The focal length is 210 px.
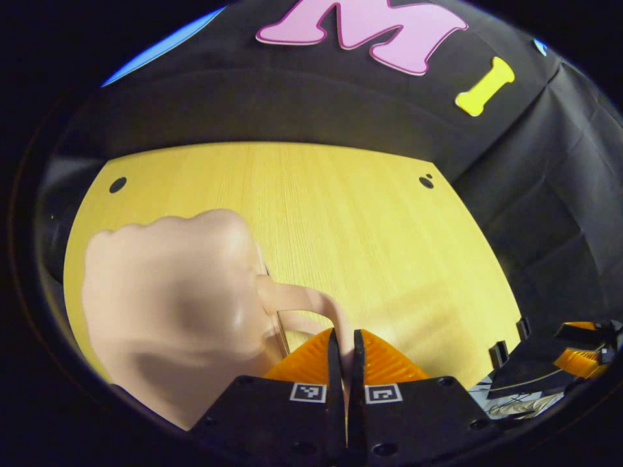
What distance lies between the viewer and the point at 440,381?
5.0 centimetres

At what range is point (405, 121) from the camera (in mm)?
435

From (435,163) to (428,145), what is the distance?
12.1cm

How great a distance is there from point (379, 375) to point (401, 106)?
0.554 meters

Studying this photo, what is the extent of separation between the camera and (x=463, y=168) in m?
0.658

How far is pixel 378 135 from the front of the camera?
49.4 cm

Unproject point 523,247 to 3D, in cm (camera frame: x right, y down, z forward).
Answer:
(88.8, 6.4, 54.7)

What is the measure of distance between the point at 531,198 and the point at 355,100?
2.653ft

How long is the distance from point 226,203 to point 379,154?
45.9cm

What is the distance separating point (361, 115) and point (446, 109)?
24.7 cm

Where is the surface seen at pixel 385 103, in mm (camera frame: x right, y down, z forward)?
(152, -347, 377)

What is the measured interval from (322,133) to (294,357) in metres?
0.528

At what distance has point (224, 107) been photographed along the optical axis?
1.116 ft

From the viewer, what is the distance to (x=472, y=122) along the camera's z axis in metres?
0.421

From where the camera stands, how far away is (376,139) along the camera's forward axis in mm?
509

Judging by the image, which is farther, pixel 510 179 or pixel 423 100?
pixel 510 179

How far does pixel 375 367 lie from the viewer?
3.12 inches

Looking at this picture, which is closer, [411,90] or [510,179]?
[411,90]

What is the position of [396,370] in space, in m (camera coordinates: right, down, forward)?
(0.036, 0.074, 0.073)

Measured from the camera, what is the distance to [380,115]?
0.415 metres

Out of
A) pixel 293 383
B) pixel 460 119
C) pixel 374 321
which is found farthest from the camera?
pixel 460 119

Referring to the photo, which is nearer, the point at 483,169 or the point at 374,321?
the point at 374,321

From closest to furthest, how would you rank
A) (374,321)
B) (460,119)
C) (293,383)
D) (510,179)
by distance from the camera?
(293,383) → (374,321) → (460,119) → (510,179)
